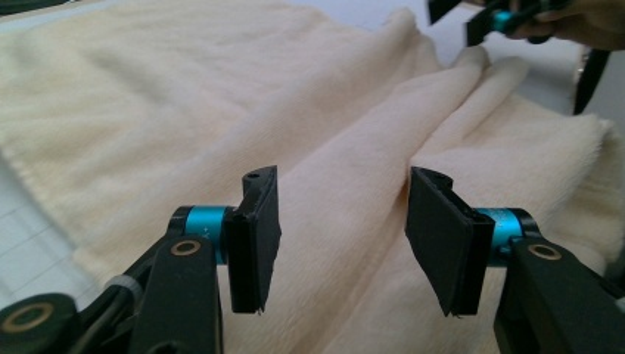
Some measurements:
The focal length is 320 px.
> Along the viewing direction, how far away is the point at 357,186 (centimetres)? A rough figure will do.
18 centimetres
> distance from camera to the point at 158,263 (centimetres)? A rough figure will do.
6 centimetres
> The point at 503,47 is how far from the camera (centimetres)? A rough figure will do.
38 centimetres
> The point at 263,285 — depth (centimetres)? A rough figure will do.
8 centimetres
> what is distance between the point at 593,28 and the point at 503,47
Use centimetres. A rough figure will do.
10 centimetres
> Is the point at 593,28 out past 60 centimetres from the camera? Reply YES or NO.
NO
